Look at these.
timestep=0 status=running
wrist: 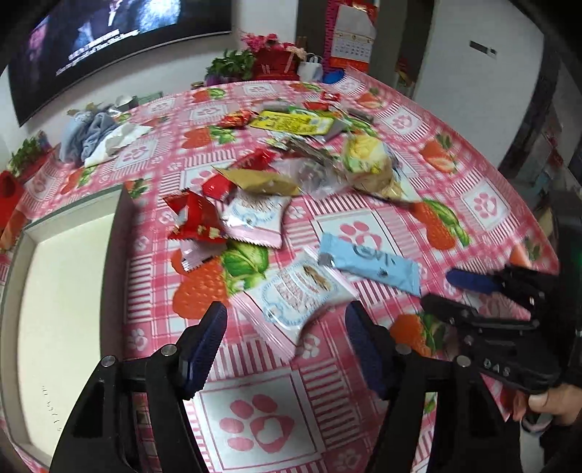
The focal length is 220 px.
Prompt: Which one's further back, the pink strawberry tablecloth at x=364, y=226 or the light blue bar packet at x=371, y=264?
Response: the pink strawberry tablecloth

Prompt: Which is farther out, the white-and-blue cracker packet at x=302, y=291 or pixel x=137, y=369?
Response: the white-and-blue cracker packet at x=302, y=291

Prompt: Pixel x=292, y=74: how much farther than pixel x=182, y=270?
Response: 1013 mm

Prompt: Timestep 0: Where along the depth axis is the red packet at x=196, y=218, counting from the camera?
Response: 152 mm

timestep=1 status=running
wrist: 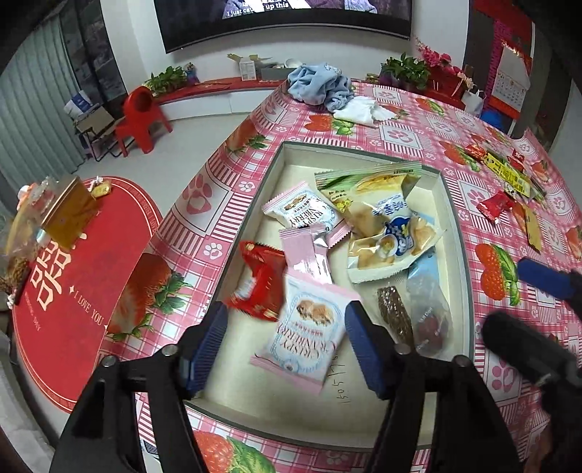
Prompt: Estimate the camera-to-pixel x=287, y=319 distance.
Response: 160 mm

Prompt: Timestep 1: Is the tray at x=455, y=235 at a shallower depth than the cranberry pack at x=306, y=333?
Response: no

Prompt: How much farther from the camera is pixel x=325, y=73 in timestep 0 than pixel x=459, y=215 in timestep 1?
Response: 1026 mm

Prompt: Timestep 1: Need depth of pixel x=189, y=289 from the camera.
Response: 189 mm

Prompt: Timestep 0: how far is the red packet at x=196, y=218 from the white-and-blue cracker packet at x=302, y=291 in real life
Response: 91 mm

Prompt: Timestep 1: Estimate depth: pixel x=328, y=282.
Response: 167 mm

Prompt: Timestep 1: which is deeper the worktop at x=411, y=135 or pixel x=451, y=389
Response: the worktop at x=411, y=135

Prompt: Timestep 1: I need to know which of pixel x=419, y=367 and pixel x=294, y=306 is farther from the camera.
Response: pixel x=294, y=306

